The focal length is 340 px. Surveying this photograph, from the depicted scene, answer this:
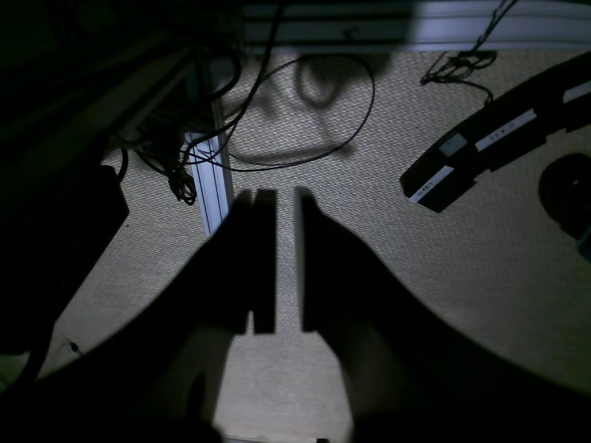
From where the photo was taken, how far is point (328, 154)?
0.624 meters

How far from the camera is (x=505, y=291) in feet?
2.628

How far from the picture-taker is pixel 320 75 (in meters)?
0.541

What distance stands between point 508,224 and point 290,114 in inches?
19.02

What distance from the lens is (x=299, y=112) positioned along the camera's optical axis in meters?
0.580

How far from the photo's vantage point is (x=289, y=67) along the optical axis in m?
0.533

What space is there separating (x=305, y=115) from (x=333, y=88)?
6.3 cm

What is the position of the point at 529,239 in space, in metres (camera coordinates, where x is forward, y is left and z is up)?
(0.711, -0.480, -0.037)

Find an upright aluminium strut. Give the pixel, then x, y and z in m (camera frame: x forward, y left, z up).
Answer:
[212, 178], at (0.636, 0.159, 0.083)

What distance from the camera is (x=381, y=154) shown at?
619mm

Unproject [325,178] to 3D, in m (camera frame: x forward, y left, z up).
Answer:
(0.646, -0.057, 0.082)

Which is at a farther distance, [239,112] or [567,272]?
[567,272]

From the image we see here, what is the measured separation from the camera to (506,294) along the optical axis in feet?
2.646

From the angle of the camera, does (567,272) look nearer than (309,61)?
No

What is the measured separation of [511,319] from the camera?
856 millimetres

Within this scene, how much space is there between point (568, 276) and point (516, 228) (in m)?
0.214

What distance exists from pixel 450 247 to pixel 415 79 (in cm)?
36.5
